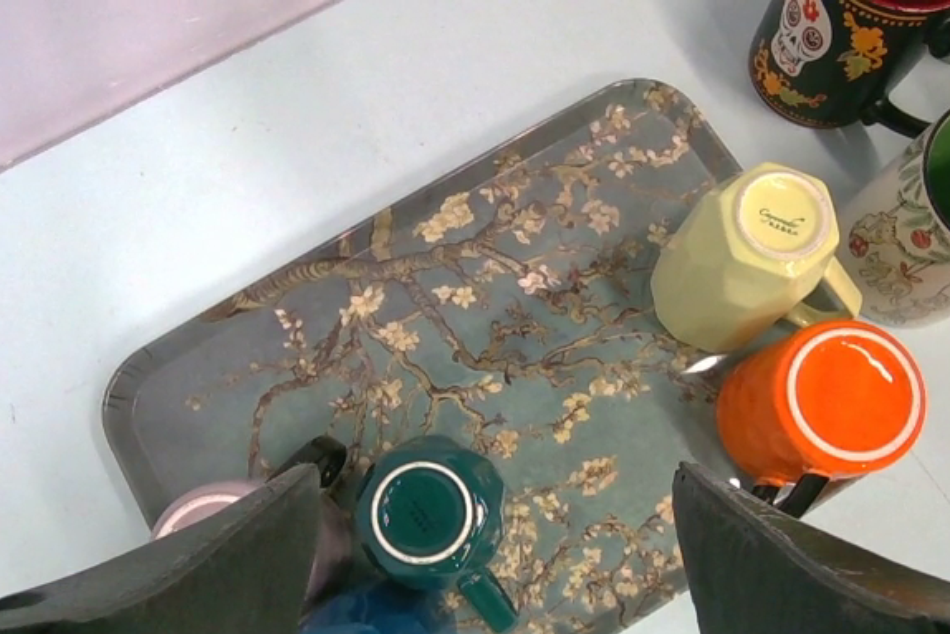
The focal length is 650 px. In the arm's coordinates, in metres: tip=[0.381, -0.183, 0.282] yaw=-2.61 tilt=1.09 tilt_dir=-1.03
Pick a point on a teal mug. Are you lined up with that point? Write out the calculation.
Teal mug: pixel (429, 528)
Where the gripper would land if lowered straight down: (514, 518)
Gap right in the image ≈ -0.037 m
Gap up in the image ≈ -0.008 m
Image right, in the arm's axes = (cos(yaw), sin(yaw)) = (cos(-2.61), sin(-2.61)) = (-0.862, -0.507)
Image up, in the arm's axes = (-sin(yaw), cos(yaw)) = (0.507, -0.862)
Move = gap right × image right + gap up × image up = -0.037 × (-0.862, -0.507) + (-0.008) × (0.507, -0.862) = (0.028, 0.026) m
Goal = tip + move = (0.381, -0.183) + (0.028, 0.026) = (0.409, -0.157) m
Length of the move = √(0.028² + 0.026²) = 0.038 m
Lined up (within 0.02 m)? 0.038 ≥ 0.02, so no
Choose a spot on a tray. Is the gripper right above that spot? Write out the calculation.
Tray: pixel (482, 315)
Where the gripper would land if lowered straight down: (514, 518)
Gap right in the image ≈ -0.020 m
Gap up in the image ≈ 0.132 m
Image right, in the arm's axes = (cos(yaw), sin(yaw)) = (cos(-2.61), sin(-2.61)) = (-0.862, -0.507)
Image up, in the arm's axes = (-sin(yaw), cos(yaw)) = (0.507, -0.862)
Move = gap right × image right + gap up × image up = -0.020 × (-0.862, -0.507) + 0.132 × (0.507, -0.862) = (0.084, -0.104) m
Goal = tip + move = (0.381, -0.183) + (0.084, -0.104) = (0.465, -0.287) m
Length of the move = √(0.084² + (-0.104)²) = 0.134 m
Lined up (within 0.02 m)? 0.134 ≥ 0.02, so no
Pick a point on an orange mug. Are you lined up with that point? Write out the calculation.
Orange mug: pixel (823, 406)
Where the gripper would land if lowered straight down: (514, 518)
Gap right in the image ≈ 0.162 m
Gap up in the image ≈ 0.052 m
Image right, in the arm's axes = (cos(yaw), sin(yaw)) = (cos(-2.61), sin(-2.61)) = (-0.862, -0.507)
Image up, in the arm's axes = (-sin(yaw), cos(yaw)) = (0.507, -0.862)
Move = gap right × image right + gap up × image up = 0.162 × (-0.862, -0.507) + 0.052 × (0.507, -0.862) = (-0.113, -0.127) m
Goal = tip + move = (0.381, -0.183) + (-0.113, -0.127) = (0.268, -0.310) m
Length of the move = √((-0.113)² + (-0.127)²) = 0.170 m
Lined up (within 0.02 m)? 0.170 ≥ 0.02, so no
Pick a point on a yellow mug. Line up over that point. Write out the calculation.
Yellow mug: pixel (738, 268)
Where the gripper would land if lowered straight down: (514, 518)
Gap right in the image ≈ 0.117 m
Gap up in the image ≈ 0.119 m
Image right, in the arm's axes = (cos(yaw), sin(yaw)) = (cos(-2.61), sin(-2.61)) = (-0.862, -0.507)
Image up, in the arm's axes = (-sin(yaw), cos(yaw)) = (0.507, -0.862)
Move = gap right × image right + gap up × image up = 0.117 × (-0.862, -0.507) + 0.119 × (0.507, -0.862) = (-0.041, -0.162) m
Goal = tip + move = (0.381, -0.183) + (-0.041, -0.162) = (0.340, -0.345) m
Length of the move = √((-0.041)² + (-0.162)²) = 0.167 m
Lined up already (within 0.02 m)? 0.167 ≥ 0.02, so no
